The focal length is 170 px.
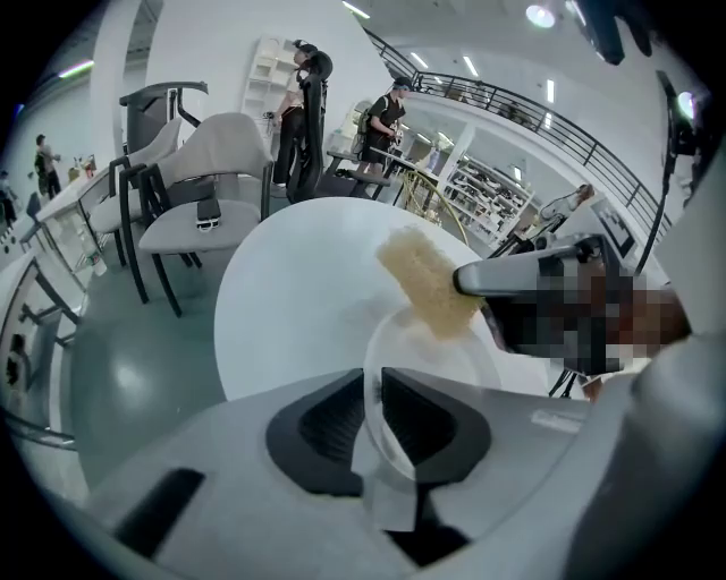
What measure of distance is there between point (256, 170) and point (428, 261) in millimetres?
780

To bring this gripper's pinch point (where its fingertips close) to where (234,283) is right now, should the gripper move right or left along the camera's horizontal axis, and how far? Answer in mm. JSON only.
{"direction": "left", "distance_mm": 127}

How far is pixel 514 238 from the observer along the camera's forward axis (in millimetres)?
1425

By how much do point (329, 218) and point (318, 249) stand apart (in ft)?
0.25

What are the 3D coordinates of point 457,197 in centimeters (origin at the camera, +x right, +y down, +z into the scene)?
(242.0, -238.0, 402.9)

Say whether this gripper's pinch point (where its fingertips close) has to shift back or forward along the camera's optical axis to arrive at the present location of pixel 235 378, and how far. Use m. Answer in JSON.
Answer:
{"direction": "back", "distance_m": 0.021}

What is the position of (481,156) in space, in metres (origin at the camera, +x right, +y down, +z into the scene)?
(2.945, -3.352, 3.334)

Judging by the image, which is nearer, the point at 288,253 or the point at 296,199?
the point at 288,253

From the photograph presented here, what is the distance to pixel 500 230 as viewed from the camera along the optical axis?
3.54 m

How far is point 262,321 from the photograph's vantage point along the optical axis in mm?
127

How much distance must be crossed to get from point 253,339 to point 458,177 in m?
5.40

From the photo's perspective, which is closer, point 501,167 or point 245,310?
point 245,310

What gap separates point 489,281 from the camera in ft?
0.37

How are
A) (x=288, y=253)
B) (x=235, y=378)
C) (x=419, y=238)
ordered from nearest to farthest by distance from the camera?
(x=235, y=378) → (x=419, y=238) → (x=288, y=253)

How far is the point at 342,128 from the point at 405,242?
143.32 inches

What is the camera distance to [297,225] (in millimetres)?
213

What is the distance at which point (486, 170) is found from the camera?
3370mm

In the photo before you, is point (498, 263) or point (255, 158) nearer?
point (498, 263)

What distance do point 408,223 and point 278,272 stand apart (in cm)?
29.4

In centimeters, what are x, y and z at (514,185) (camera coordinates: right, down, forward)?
(353.4, -243.0, 302.3)

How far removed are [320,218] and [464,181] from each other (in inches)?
202.44

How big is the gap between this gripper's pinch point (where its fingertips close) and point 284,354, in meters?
0.07

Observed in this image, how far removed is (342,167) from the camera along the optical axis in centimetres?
275.9

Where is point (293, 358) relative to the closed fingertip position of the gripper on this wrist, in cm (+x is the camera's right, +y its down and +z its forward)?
(-6.7, 0.4, 1.2)

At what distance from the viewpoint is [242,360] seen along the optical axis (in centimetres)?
10.0

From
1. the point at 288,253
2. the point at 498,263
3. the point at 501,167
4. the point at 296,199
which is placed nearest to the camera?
the point at 498,263

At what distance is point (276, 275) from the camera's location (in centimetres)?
15.9
